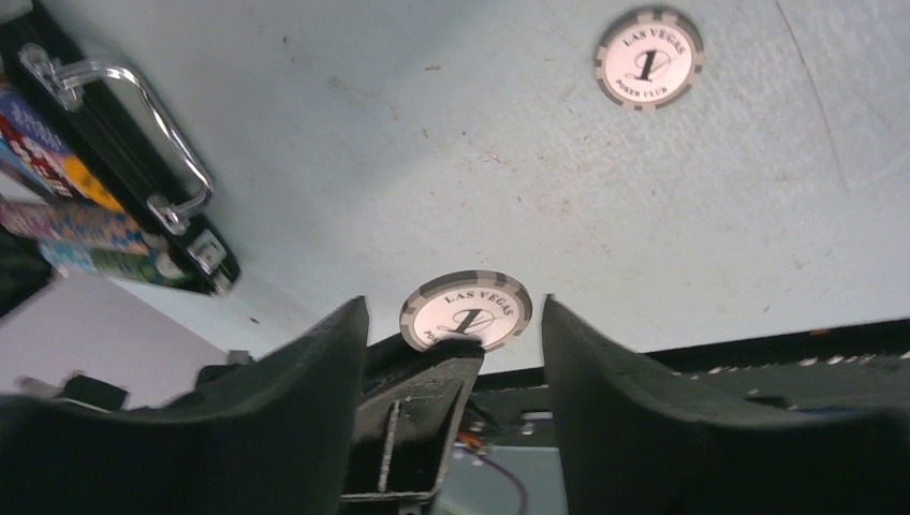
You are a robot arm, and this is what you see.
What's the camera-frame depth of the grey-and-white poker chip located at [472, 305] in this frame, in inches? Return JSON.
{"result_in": 5.3}
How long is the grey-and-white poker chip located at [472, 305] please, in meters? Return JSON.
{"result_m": 0.039}
